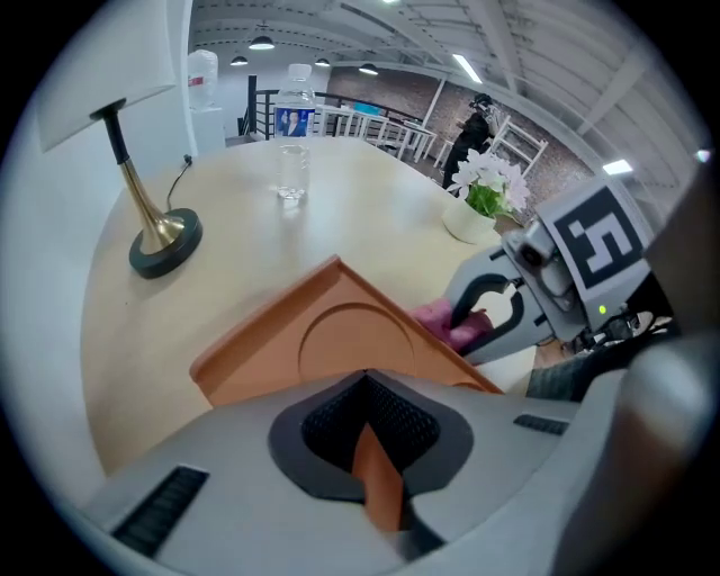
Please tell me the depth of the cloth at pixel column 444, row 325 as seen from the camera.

Somewhere near 14.2 cm.

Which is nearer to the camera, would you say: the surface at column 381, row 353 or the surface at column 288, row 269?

The surface at column 381, row 353 is the nearer one.

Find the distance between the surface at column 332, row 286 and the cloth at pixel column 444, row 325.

I get 10.4 cm.

